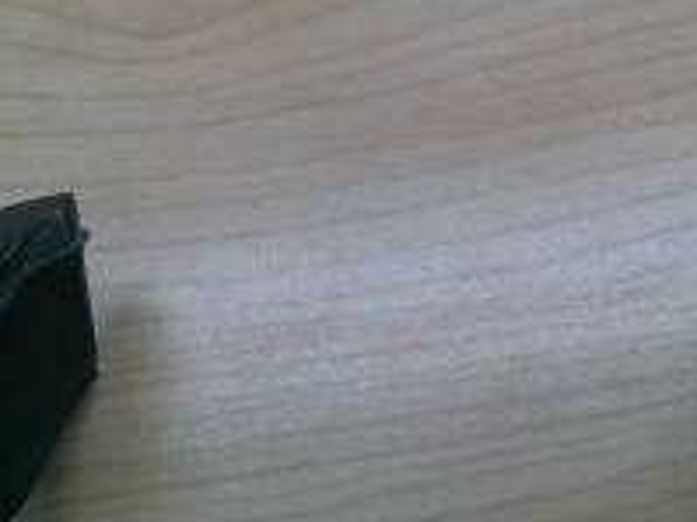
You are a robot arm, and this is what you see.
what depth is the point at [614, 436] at It's roughly 0.095 metres from the lens.
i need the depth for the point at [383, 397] The camera is 0.098 metres from the point at [383, 397].
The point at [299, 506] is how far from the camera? Looks like 0.094 metres.
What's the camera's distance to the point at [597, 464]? It's about 0.094 metres away.
